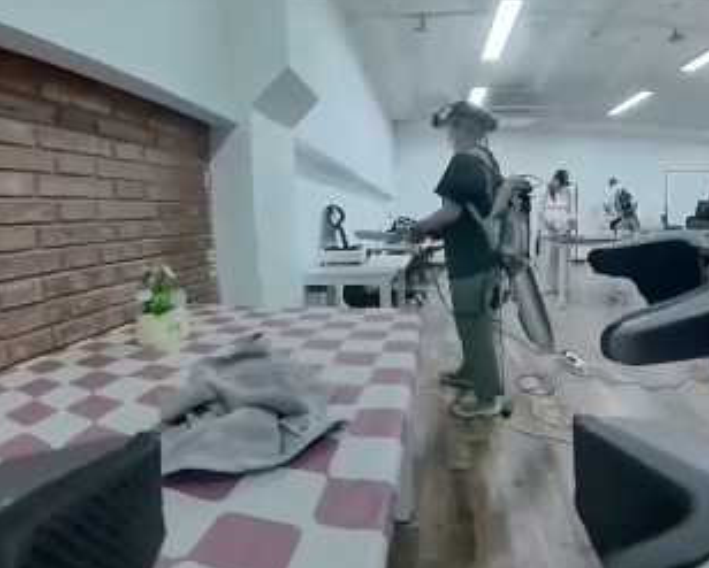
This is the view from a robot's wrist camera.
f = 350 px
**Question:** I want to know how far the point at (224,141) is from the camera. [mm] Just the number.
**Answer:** 1262

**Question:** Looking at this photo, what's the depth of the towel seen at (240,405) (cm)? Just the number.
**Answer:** 39

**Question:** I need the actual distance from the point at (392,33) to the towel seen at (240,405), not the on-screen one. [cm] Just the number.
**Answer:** 387

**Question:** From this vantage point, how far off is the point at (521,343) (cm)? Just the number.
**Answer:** 257

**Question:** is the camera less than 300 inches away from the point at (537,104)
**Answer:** yes

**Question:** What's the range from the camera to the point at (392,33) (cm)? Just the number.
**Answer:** 306

